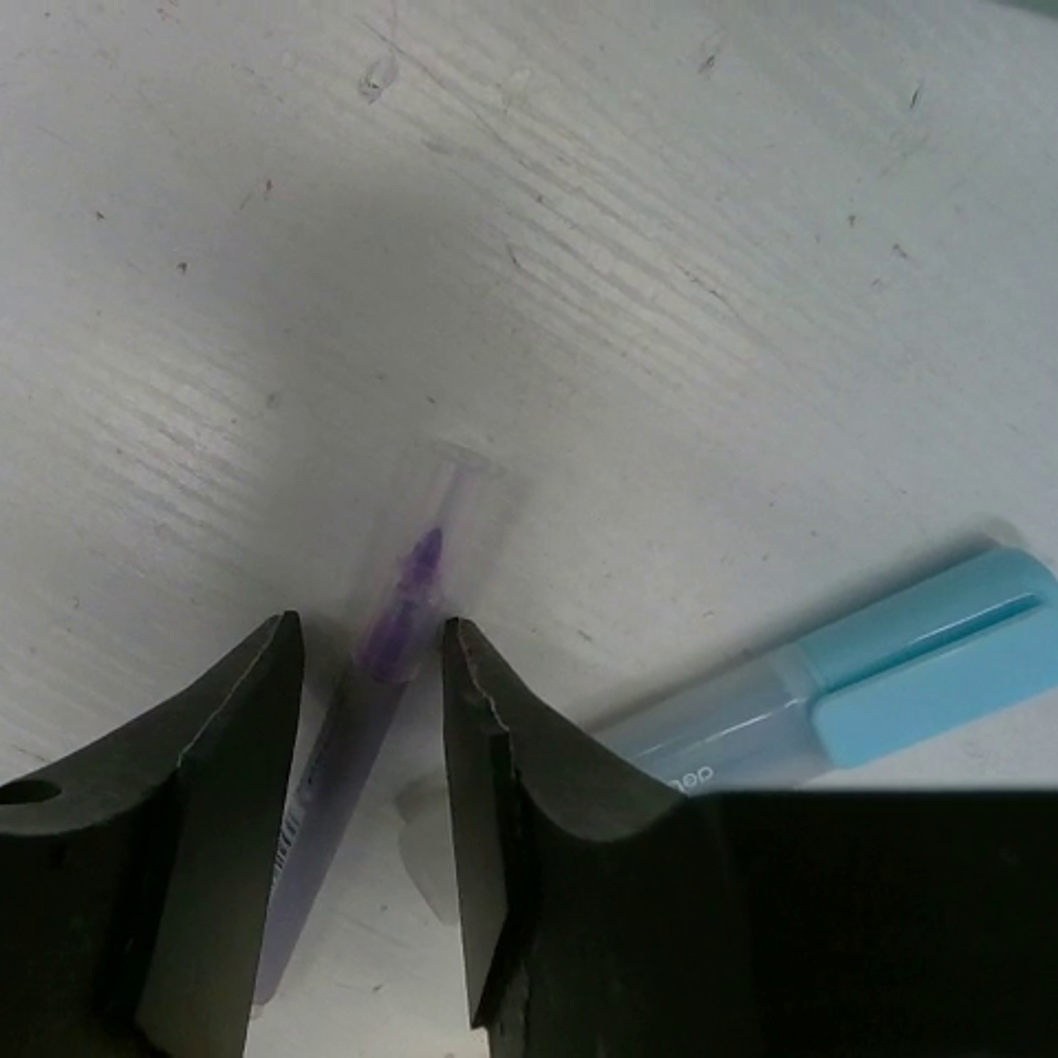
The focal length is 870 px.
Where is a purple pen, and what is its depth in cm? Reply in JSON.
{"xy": [402, 627], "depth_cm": 14.9}
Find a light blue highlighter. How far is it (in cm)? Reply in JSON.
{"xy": [970, 640], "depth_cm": 13.4}
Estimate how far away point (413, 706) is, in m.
0.153
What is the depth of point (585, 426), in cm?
13.8
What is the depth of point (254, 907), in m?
0.109
